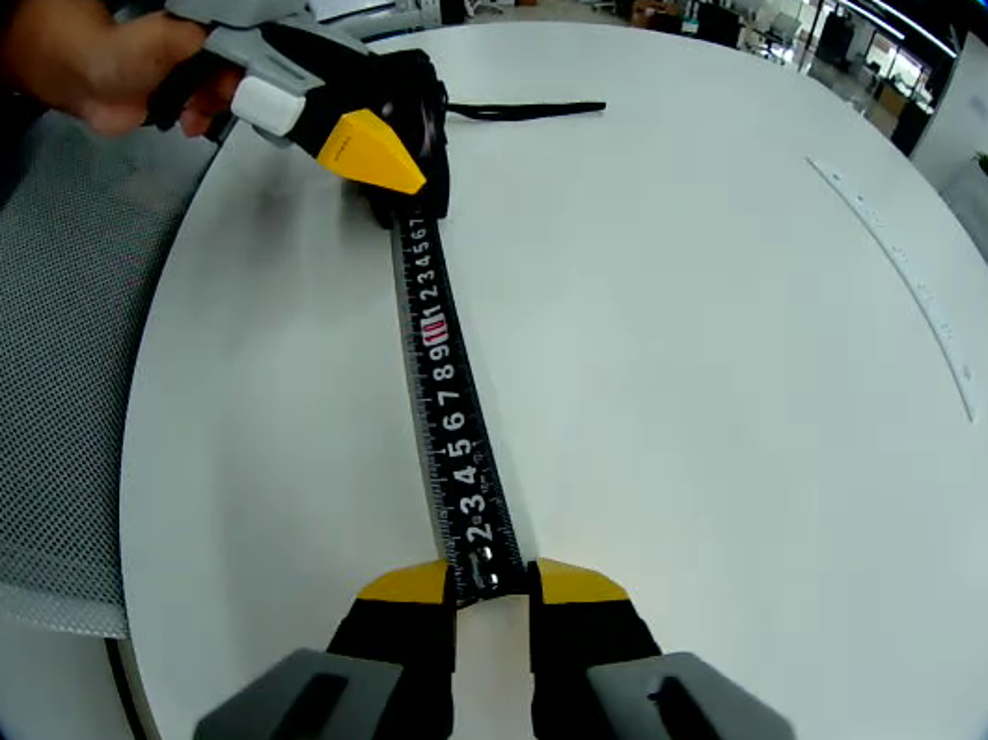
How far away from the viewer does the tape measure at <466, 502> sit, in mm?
120 millimetres
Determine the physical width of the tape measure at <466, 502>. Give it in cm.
2.3 centimetres
